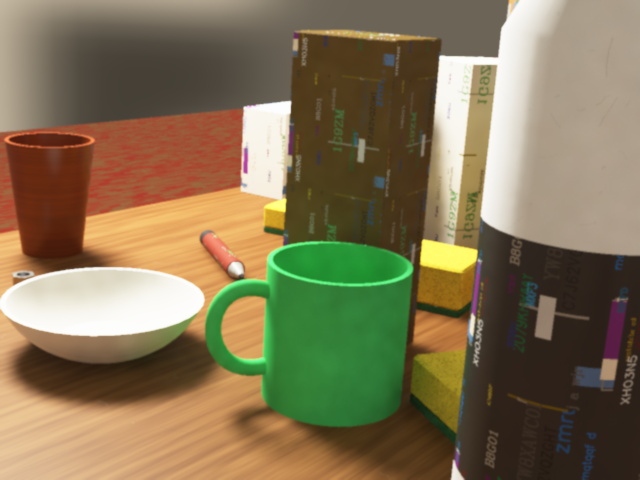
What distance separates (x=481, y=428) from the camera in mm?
383

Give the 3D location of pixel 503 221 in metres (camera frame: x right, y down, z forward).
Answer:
(0.073, -0.007, 0.360)

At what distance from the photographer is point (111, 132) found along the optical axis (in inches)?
224.30

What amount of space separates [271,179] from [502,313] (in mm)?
710

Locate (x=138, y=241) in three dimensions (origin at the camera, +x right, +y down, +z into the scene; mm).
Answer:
(-172, 1, 860)

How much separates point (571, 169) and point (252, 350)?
0.337 meters

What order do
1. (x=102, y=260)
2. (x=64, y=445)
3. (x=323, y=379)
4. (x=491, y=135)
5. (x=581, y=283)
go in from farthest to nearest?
(x=102, y=260), (x=323, y=379), (x=64, y=445), (x=491, y=135), (x=581, y=283)

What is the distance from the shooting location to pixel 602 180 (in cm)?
33.2

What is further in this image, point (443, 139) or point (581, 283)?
point (443, 139)

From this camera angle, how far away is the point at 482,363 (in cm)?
38.0

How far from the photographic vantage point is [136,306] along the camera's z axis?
658 mm

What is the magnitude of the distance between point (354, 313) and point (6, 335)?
26.4 centimetres

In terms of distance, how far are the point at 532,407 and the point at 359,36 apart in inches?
11.19

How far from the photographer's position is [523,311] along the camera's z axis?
1.172ft

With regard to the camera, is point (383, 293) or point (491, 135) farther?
point (383, 293)

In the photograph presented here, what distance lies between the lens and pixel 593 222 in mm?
337

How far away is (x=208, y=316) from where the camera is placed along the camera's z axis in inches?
20.78

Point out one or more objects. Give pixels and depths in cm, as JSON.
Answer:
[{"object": "marker", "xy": [222, 255], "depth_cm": 78.6}, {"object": "mug", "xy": [325, 332], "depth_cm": 50.9}]
